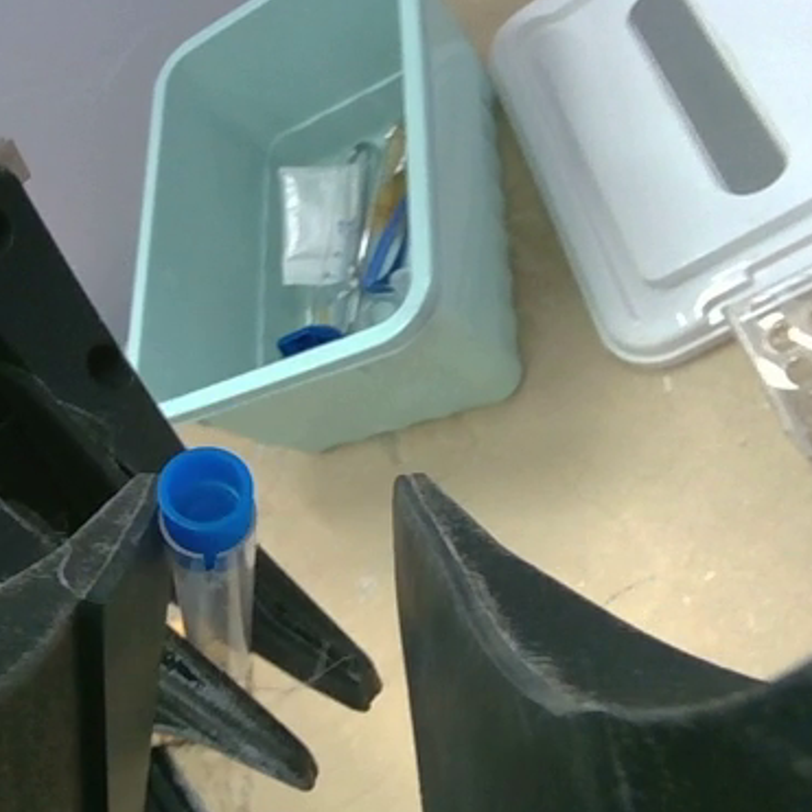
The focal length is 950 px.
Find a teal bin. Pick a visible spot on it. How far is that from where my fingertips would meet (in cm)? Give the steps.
Where the fingertips would meet: at (283, 489), depth: about 15.0 cm
Teal bin: at (335, 60), depth: about 65.6 cm
Ahead = object depth - fingertip depth = 65.6 - 15.0 = 50.6 cm
Right of the fingertips: about 3.1 cm
Down from the fingertips: about -24.4 cm
Total distance = sqrt(ahead^2 + right^2 + down^2) = sqrt(50.6^2 + 3.1^2 + (-24.4)^2) = 56.3 cm
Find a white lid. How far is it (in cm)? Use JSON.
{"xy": [756, 101], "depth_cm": 51.3}
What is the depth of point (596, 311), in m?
0.54
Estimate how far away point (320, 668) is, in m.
0.18
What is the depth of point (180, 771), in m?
0.63
